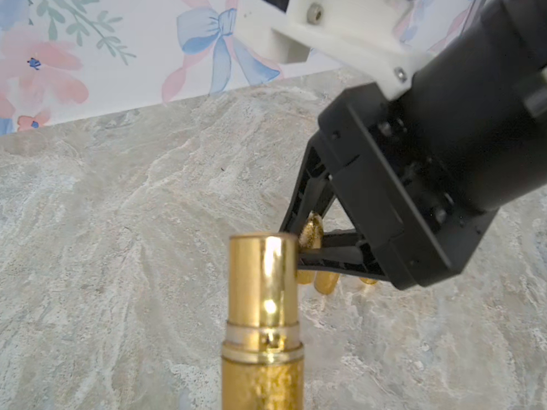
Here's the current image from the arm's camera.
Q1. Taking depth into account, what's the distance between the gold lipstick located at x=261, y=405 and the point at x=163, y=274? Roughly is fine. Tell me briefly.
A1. roughly 0.26 m

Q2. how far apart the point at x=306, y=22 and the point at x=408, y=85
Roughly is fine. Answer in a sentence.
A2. My estimate is 0.05 m.

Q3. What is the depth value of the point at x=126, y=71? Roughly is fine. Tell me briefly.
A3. Close to 0.48 m.

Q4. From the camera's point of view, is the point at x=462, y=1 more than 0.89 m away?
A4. no

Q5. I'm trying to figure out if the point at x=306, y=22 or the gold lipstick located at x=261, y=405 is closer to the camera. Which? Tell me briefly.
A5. Closer: the gold lipstick located at x=261, y=405

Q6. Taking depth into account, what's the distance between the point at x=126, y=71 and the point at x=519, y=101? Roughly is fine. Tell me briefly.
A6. Close to 0.47 m.

